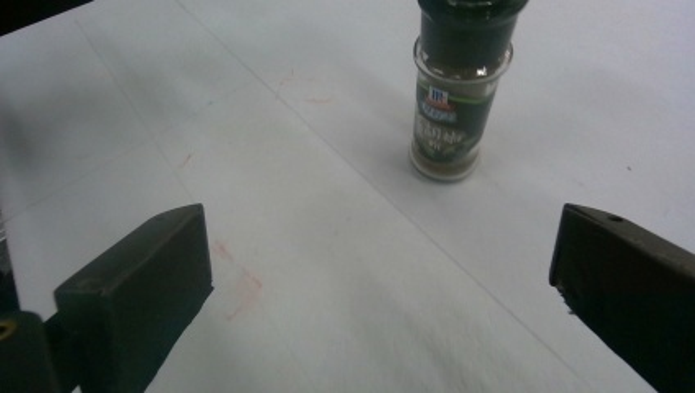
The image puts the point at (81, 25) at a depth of 14.1 inches.
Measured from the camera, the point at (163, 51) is 12.6 inches away.
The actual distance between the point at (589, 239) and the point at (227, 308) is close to 6.5 inches.
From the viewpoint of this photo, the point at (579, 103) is 9.2 inches away.
